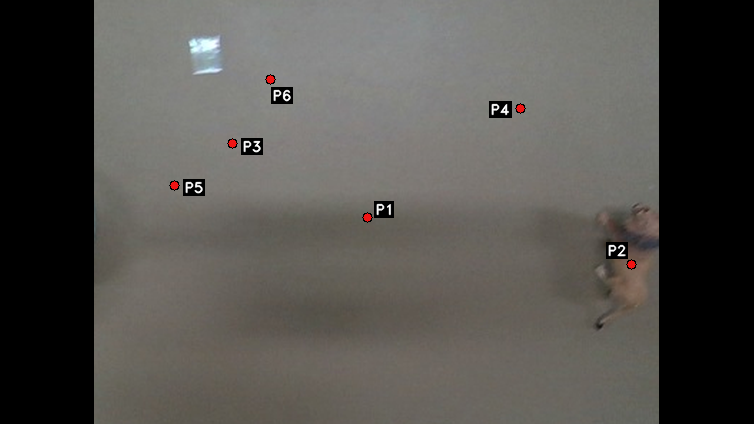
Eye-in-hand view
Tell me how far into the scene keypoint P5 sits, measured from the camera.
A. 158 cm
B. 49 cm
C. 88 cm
B
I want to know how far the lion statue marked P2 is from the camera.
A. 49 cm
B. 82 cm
A
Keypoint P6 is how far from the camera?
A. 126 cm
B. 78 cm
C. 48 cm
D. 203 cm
C
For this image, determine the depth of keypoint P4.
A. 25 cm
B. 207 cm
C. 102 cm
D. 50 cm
D
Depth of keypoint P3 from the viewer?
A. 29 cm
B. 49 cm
B
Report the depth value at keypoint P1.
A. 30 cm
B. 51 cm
B
